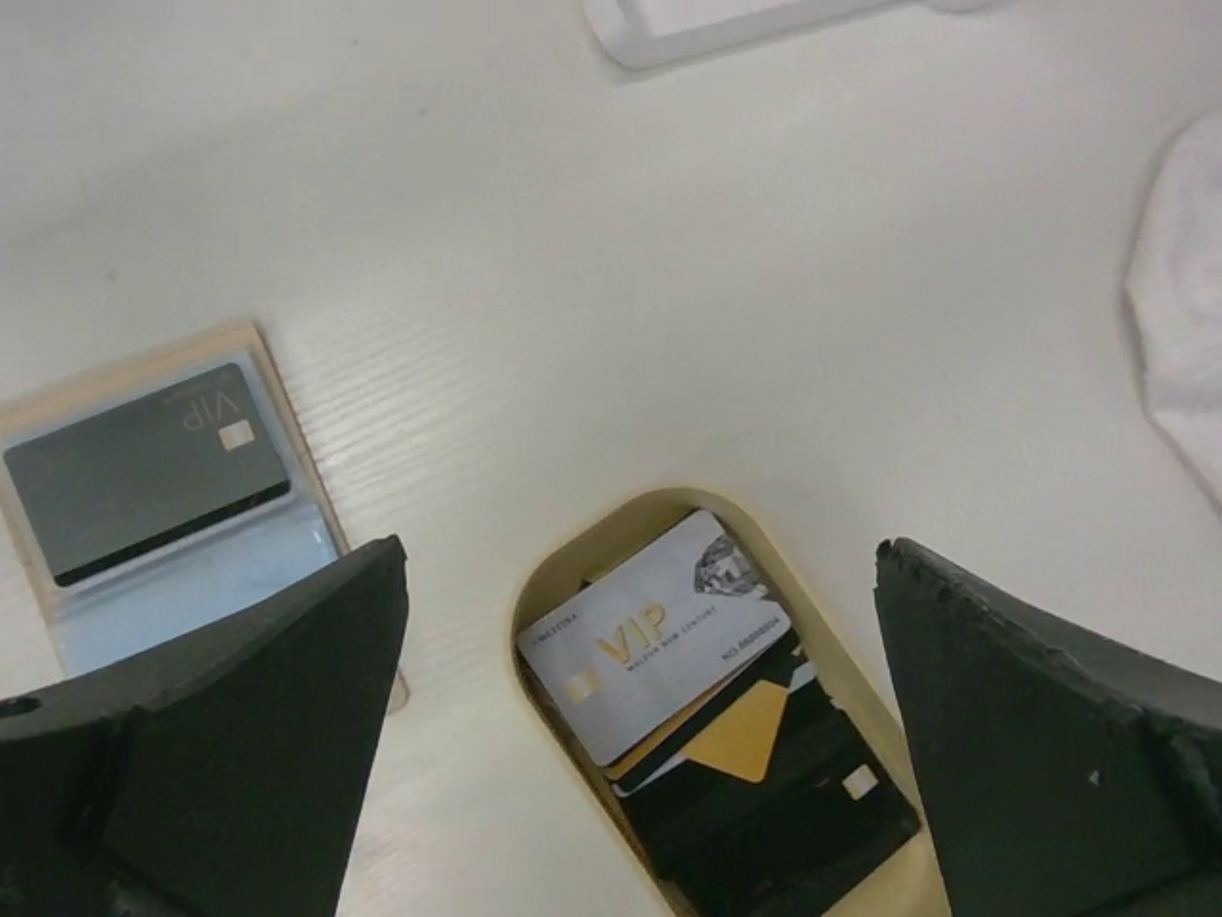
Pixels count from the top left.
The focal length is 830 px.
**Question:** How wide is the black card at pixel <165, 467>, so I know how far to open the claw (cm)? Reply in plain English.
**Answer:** Around 5.4 cm, I'd say.

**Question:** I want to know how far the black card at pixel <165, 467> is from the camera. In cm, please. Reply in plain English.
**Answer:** Maybe 29.8 cm.

